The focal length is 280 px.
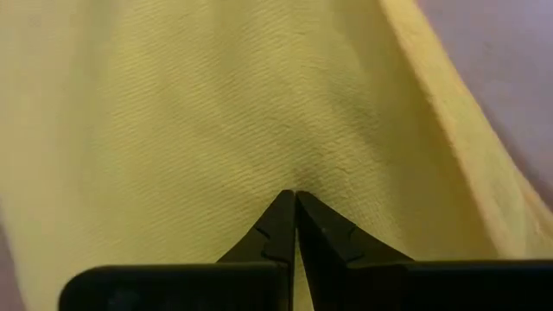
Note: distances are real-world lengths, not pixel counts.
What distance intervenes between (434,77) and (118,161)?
0.133m

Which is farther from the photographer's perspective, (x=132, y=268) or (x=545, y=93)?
(x=545, y=93)

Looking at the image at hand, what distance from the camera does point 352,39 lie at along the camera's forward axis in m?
0.110

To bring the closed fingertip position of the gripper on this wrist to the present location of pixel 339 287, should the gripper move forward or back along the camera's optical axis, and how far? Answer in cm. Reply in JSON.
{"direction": "back", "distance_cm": 4.6}

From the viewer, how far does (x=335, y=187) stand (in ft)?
0.349

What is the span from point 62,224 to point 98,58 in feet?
0.253

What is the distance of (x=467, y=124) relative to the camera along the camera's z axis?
0.329ft

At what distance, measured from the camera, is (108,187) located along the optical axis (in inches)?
4.83

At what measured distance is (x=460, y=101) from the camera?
102mm

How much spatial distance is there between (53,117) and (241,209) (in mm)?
100

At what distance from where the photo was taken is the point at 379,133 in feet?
0.348

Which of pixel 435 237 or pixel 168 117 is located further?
pixel 168 117

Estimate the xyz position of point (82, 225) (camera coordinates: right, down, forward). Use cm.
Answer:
(-8.5, 3.1, 12.4)

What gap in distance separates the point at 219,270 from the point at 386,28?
0.109 m

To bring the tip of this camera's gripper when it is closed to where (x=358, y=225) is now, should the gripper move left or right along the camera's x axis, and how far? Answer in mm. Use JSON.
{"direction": "right", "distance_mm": 20}

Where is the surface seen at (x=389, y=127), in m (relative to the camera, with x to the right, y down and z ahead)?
(0.043, -0.010, 0.106)

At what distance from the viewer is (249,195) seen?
11.2 cm

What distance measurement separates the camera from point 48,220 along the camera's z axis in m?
0.126

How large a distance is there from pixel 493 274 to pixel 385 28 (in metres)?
0.098

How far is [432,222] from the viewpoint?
101 mm

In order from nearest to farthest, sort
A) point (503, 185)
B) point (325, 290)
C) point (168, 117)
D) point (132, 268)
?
1. point (132, 268)
2. point (325, 290)
3. point (503, 185)
4. point (168, 117)

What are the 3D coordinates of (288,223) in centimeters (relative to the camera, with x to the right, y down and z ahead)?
(0.4, 1.9, 7.7)

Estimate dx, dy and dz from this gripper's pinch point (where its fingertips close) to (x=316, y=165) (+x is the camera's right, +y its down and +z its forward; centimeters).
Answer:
(0.6, -1.5, -0.1)

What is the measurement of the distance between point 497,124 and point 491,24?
0.132 feet

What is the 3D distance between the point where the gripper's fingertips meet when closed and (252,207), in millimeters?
19

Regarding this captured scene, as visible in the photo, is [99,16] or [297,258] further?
[99,16]

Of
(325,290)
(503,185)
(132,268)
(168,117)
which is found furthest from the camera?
(168,117)
